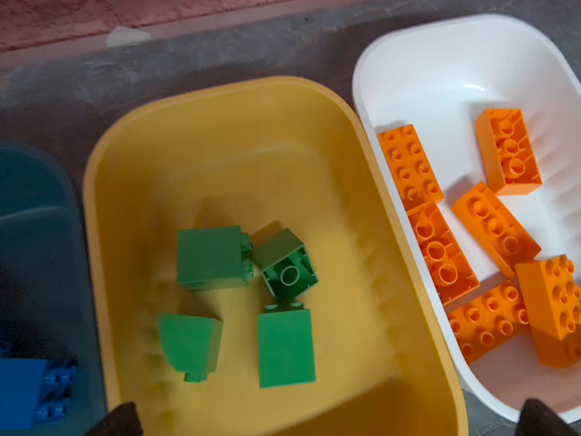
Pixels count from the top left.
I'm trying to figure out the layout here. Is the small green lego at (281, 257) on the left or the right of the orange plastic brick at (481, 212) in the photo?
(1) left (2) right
(1)
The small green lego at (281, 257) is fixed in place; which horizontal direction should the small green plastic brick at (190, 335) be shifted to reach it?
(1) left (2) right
(2)
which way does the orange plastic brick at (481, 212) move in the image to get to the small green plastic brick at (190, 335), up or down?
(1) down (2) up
(1)
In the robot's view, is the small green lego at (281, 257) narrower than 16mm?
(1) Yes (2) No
(2)
